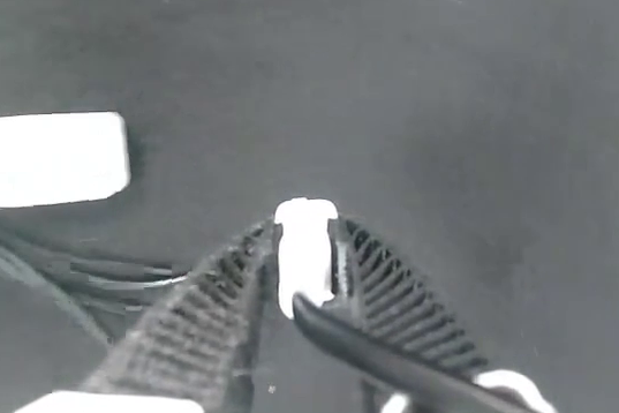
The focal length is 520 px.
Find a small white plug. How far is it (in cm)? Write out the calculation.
Location: (303, 264)
Endpoints: (278, 258), (332, 258)
Size in the image = 332 − 278 = 54 px
Real size ≈ 1.2 cm
Depth = focal length × real size / size in the image = 520 × 1.2 / 54 = 11.6 cm
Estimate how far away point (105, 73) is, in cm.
20.3
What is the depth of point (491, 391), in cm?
7.6
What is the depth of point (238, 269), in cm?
10.8
